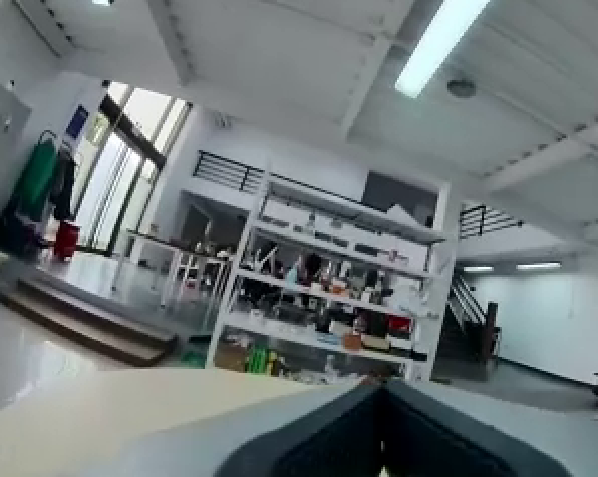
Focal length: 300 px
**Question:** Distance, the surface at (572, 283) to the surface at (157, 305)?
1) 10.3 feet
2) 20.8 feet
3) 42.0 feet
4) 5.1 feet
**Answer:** 2) 20.8 feet

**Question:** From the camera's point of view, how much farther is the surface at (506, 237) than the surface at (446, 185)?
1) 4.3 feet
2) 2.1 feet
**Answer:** 1) 4.3 feet

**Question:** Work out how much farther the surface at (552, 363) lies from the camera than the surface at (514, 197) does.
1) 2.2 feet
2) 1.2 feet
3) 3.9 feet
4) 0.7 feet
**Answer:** 1) 2.2 feet

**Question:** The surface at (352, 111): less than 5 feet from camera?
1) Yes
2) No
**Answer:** 2) No

